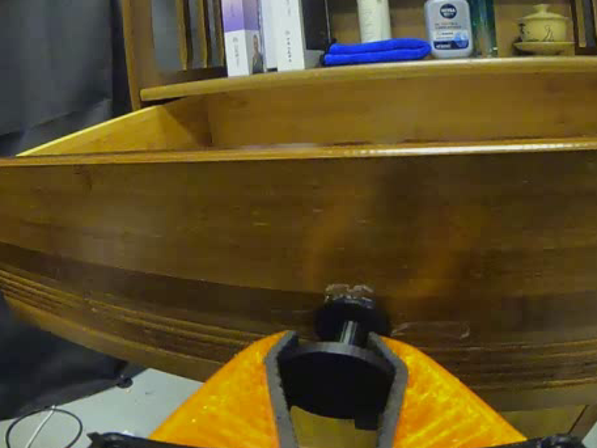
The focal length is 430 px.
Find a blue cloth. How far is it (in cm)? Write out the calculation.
Pixel: (394, 50)
Edge pixels: (323, 55), (430, 47)
Size in the image = √((430 - 323)² + (55 - 47)²) = 107 px
Real size ≈ 13.4 cm
Distance from the camera = focal length × real size / size in the image = 430 × 13.4 / 107 = 53.9 cm
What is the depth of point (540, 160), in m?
0.123
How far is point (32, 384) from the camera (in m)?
0.751
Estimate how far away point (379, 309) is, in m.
0.149
